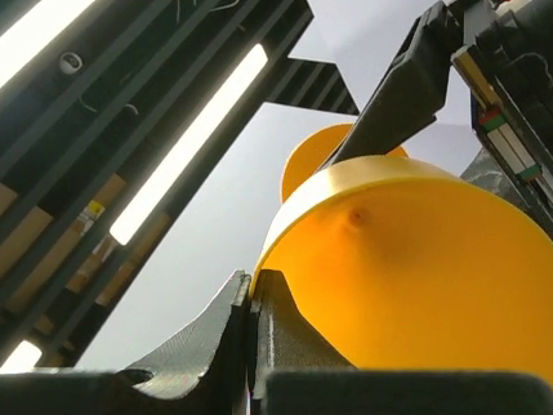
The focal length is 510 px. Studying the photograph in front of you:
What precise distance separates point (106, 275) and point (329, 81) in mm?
2046

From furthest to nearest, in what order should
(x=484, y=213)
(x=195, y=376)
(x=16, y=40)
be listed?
(x=16, y=40) > (x=484, y=213) > (x=195, y=376)

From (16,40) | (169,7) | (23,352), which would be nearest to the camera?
(16,40)

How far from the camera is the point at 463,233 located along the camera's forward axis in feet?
0.510

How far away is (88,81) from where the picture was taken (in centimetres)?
194.7

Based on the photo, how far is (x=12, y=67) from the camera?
171.1cm

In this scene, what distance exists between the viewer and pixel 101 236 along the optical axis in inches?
83.04

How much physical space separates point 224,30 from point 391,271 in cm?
248.5

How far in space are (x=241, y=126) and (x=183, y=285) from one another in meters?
1.895

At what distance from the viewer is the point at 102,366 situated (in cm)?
96.4

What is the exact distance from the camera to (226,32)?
8.143 ft

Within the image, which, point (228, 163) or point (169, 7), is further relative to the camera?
point (169, 7)

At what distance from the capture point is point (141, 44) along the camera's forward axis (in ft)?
7.211

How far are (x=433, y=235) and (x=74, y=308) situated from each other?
2182 millimetres

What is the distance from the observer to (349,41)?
37.61 inches

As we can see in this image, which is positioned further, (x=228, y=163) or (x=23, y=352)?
(x=23, y=352)

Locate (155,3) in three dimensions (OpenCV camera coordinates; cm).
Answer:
(-50.8, -85.6, 213.2)

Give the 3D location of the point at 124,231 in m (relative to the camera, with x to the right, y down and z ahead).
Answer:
(-0.665, 0.105, 2.210)

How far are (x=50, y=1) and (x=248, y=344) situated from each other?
2010mm

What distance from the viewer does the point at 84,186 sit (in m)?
2.071

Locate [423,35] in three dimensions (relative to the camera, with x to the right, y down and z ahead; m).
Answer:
(0.058, -0.068, 0.199)

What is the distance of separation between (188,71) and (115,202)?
2.263 ft

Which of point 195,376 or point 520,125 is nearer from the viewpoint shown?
point 195,376
